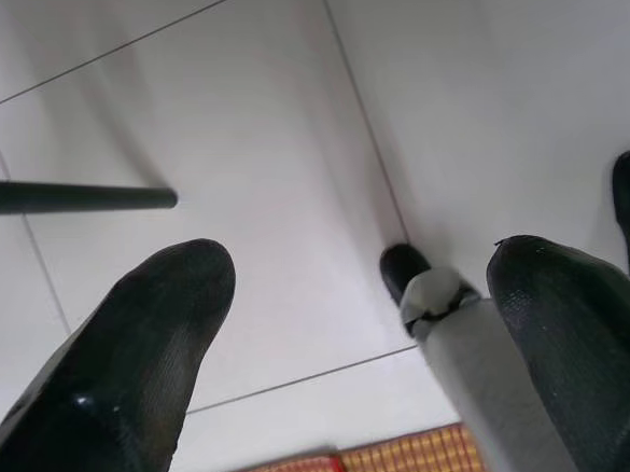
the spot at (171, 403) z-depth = 3 inches
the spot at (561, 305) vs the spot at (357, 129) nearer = the spot at (561, 305)
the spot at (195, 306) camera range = 3 inches
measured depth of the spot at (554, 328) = 3 inches
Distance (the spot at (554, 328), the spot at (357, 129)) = 22 inches
